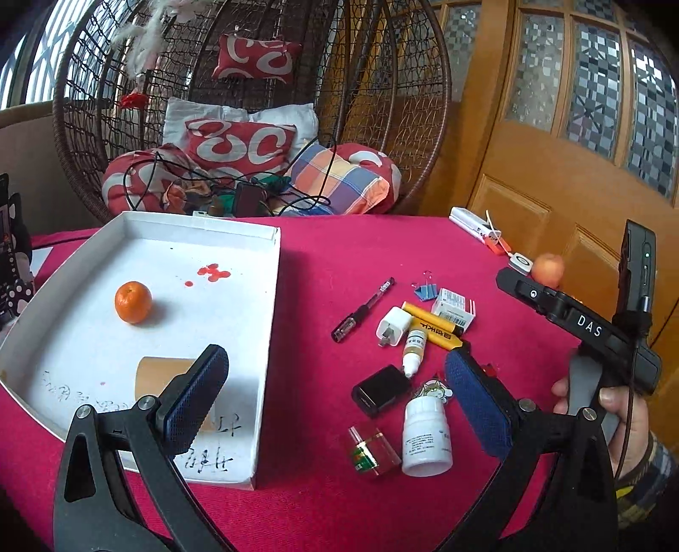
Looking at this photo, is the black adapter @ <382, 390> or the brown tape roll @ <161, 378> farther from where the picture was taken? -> black adapter
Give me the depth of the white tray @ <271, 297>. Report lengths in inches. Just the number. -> 8.7
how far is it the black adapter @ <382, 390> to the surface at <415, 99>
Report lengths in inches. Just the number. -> 31.8
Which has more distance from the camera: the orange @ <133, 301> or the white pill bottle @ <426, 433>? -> orange
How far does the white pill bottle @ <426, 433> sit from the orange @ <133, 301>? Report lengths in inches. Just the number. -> 10.3
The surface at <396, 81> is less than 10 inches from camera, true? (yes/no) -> No.
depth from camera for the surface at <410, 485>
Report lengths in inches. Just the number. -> 5.5
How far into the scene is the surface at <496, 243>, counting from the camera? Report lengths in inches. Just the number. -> 22.4
